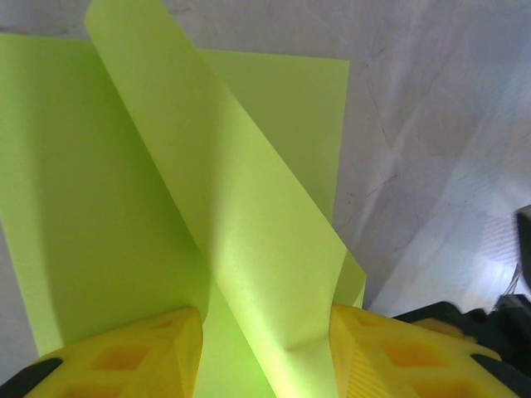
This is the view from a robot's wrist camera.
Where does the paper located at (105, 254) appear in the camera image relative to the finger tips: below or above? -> Above
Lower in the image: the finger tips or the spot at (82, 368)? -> The spot at (82, 368)
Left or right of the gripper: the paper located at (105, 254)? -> Left
